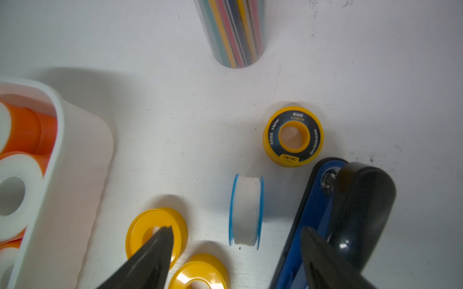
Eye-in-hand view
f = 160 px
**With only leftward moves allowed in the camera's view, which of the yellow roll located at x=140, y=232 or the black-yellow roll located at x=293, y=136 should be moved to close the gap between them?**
the black-yellow roll

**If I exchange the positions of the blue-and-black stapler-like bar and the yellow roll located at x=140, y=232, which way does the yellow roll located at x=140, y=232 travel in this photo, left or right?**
right

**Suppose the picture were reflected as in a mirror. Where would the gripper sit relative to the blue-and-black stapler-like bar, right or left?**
right

